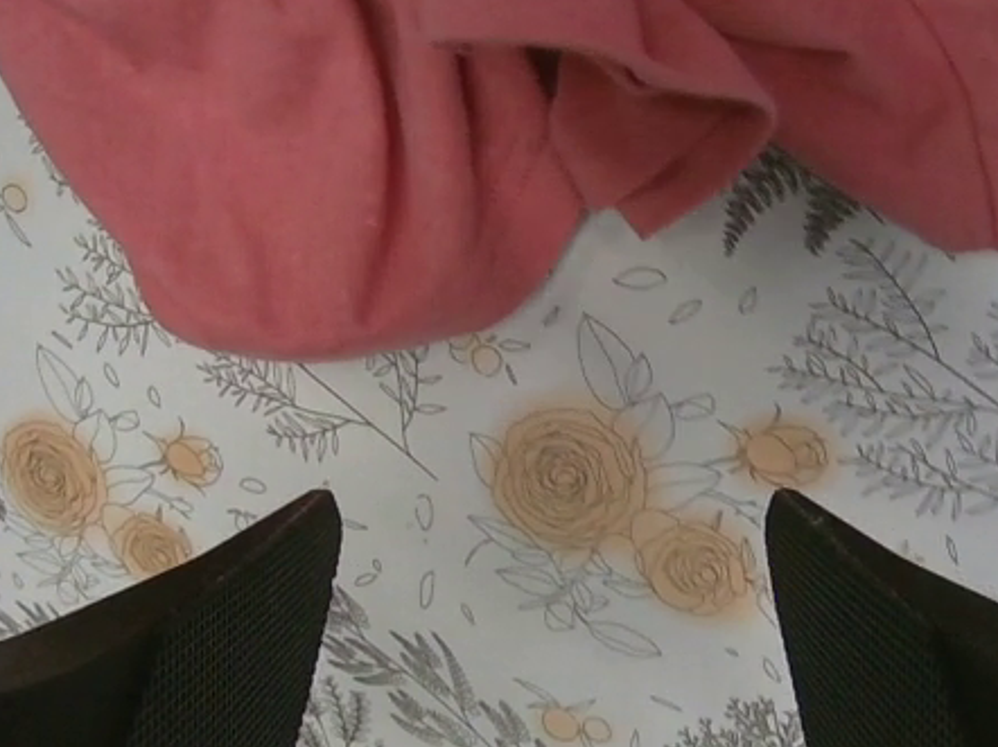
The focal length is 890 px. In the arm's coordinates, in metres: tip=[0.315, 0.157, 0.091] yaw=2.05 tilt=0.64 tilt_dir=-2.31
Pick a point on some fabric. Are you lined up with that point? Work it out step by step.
Fabric: pixel (265, 48)
Spot straight below the gripper: (634, 389)
Error right in the picture: about -0.079 m
Error up in the picture: about 0.080 m
Picture right, in the arm's axes = (cos(yaw), sin(yaw)) = (cos(2.05), sin(2.05)) = (-0.461, 0.887)
Picture up, in the arm's axes = (-sin(yaw), cos(yaw)) = (-0.887, -0.461)
Move = error right * picture right + error up * picture up = -0.079 * (-0.461, 0.887) + 0.080 * (-0.887, -0.461) = (-0.035, -0.107) m
New position = tip + move = (0.315, 0.157) + (-0.035, -0.107) = (0.280, 0.050) m
Length of the move = sqrt((-0.035)^2 + (-0.107)^2) = 0.113 m
Lined up (within 0.02 m)? 0.113 >= 0.02, so no
